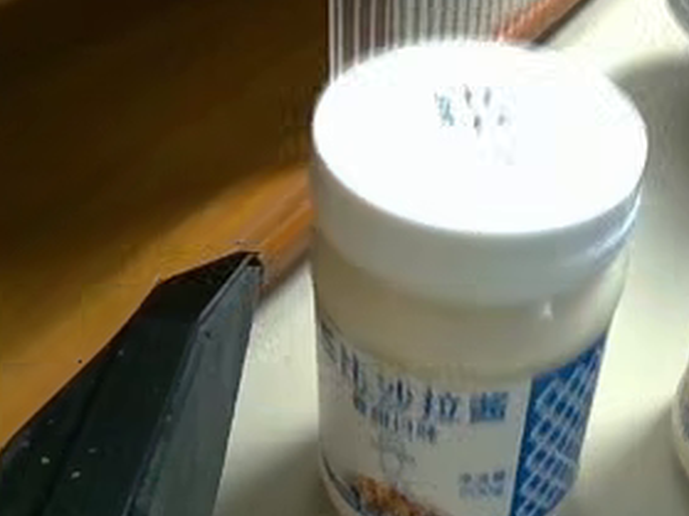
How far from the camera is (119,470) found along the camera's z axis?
75 mm

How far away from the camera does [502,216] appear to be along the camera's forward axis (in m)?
0.147

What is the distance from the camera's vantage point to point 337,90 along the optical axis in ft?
0.572

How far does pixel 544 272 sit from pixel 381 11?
120 mm

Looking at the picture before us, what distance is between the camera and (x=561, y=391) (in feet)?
0.555

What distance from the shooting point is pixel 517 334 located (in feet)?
0.515

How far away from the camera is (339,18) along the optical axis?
0.239 m

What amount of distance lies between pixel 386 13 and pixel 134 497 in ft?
0.643

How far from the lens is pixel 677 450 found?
0.215 metres

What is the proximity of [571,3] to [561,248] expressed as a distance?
251mm

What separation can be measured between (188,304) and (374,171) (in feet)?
0.215

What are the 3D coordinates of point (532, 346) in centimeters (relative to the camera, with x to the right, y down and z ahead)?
(3.1, 1.5, 15.9)

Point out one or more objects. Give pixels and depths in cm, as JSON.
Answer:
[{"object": "nearer-to-cabinet bottle", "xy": [472, 299], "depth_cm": 15.1}]

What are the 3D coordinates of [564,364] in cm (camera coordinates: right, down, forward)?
(3.8, 1.8, 16.5)

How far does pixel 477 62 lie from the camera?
0.179m
